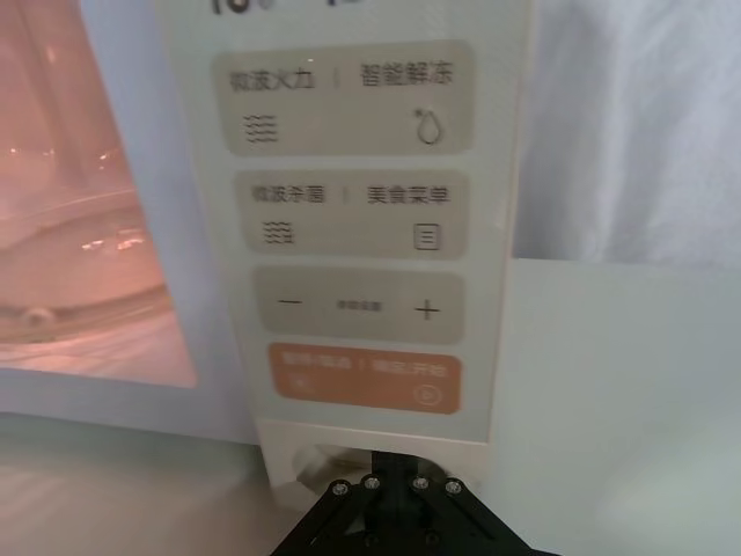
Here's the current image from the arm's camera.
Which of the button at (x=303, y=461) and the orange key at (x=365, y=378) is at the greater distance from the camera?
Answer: the button
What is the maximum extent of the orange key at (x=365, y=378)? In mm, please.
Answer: approximately 58 millimetres
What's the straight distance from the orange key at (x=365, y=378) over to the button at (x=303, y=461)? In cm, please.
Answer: approximately 5.0 centimetres
